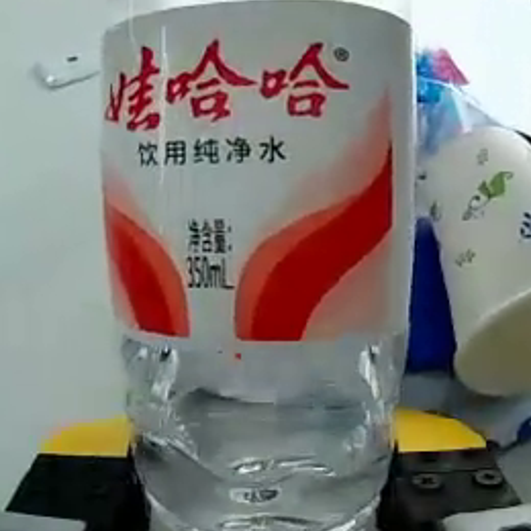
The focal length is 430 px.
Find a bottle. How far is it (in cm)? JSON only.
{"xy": [256, 146], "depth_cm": 5.7}
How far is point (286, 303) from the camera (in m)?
0.062
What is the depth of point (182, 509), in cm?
7.6
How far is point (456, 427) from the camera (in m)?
0.091
